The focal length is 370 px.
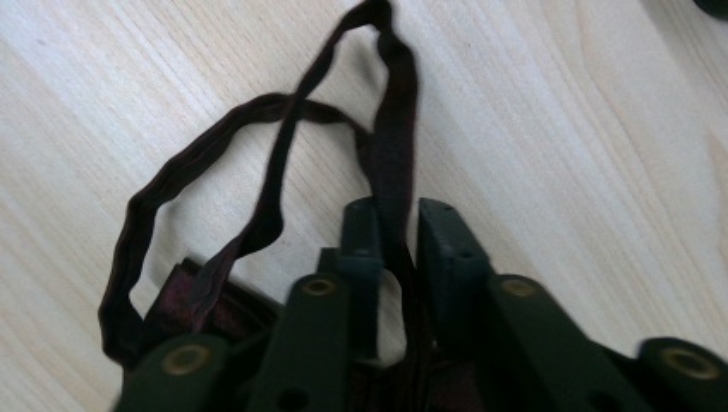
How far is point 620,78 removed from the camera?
4.55 inches

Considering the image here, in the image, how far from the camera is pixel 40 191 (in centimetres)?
11.0

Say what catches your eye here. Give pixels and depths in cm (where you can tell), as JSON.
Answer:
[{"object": "tie", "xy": [193, 297]}, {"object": "strap", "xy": [284, 162], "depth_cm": 11.3}]

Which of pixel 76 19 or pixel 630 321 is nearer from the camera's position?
pixel 76 19

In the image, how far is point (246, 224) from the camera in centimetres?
11.5

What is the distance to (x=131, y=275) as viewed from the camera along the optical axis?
11.3 centimetres

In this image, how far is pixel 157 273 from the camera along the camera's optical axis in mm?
110

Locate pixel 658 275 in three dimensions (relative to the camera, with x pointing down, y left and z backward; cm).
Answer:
(2.4, -10.0, -12.6)

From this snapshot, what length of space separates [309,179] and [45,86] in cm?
8.0

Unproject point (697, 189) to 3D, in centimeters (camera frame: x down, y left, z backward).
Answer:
(-0.5, -11.0, -12.2)

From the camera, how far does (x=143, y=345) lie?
0.095 metres

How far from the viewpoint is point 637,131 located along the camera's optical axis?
11.8cm

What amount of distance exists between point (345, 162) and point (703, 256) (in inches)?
4.92

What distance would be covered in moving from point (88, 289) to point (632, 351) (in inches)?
7.15

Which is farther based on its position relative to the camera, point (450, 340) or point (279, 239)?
point (279, 239)

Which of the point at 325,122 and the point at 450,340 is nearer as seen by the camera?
the point at 450,340

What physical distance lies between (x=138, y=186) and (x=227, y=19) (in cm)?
5.6

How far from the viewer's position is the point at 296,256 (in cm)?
11.7
